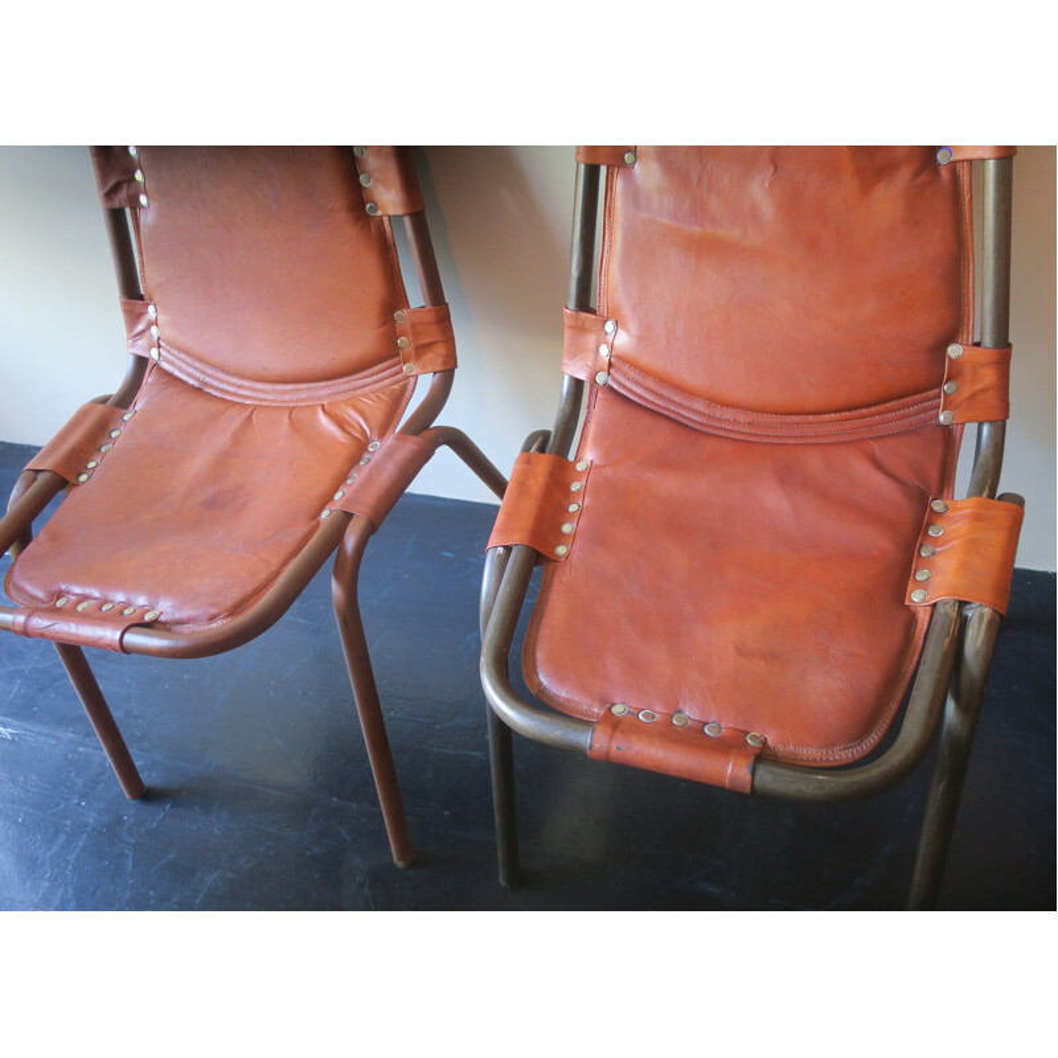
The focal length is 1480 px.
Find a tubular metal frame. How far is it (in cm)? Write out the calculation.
Location: (940, 650)
Opposite edges: (512, 882), (1009, 158)
Apparent size = sqrt((1009 - 512)^2 + (882 - 158)^2) = 878 px
Physical size ≈ 78.2 cm
Distance = focal length * physical size / apparent size = 1480 * 78.2 / 878 = 131.8 cm
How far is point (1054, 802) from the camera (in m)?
1.631
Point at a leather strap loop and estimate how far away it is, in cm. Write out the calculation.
Location: (966, 553)
Opposite edges: (919, 605), (1012, 504)
Apparent size = sqrt((1012 - 919)^2 + (605 - 504)^2) = 137 px
Physical size ≈ 12.3 cm
Distance = focal length * physical size / apparent size = 1480 * 12.3 / 137 = 132.9 cm
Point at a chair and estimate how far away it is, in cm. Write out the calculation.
Location: (767, 480)
Opposite edges: (709, 782), (831, 152)
Apparent size = sqrt((831 - 709)^2 + (782 - 152)^2) = 642 px
Physical size ≈ 61.5 cm
Distance = focal length * physical size / apparent size = 1480 * 61.5 / 642 = 141.8 cm
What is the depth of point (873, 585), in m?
1.369
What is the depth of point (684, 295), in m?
1.498
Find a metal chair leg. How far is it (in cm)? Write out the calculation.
Location: (368, 691)
Opposite edges: (352, 524), (400, 865)
Apparent size = sqrt((400 - 352)^2 + (865 - 524)^2) = 344 px
Physical size ≈ 34.8 cm
Distance = focal length * physical size / apparent size = 1480 * 34.8 / 344 = 149.7 cm
